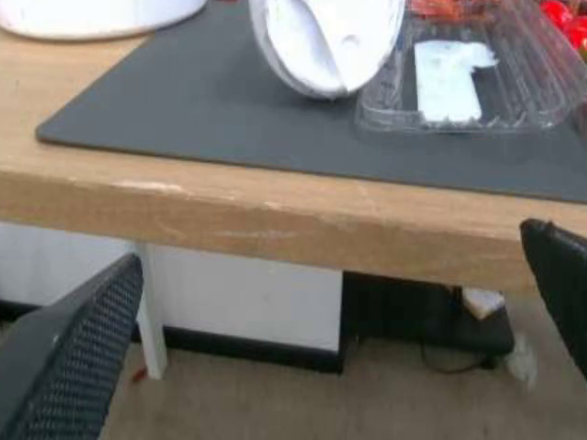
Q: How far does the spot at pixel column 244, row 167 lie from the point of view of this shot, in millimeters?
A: That's 223 millimeters.
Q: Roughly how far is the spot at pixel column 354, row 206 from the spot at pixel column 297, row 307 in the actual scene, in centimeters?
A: About 89.4 centimeters, straight-line.
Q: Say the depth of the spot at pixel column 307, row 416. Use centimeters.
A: 102.1 centimeters or so.
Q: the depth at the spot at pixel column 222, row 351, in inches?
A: Estimated at 45.0 inches.
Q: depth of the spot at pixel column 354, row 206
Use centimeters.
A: The camera is 19.9 centimeters from the spot at pixel column 354, row 206.
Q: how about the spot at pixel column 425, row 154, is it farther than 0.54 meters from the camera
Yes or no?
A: No.
